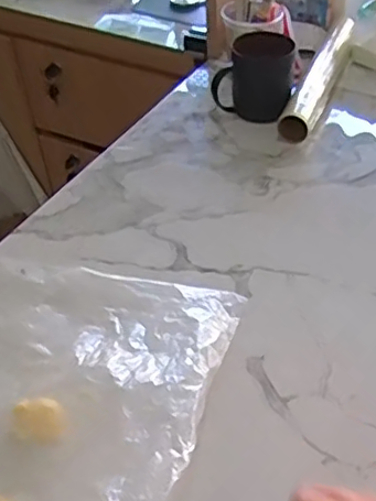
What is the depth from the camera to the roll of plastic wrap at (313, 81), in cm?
90.9
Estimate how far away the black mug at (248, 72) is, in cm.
85.3
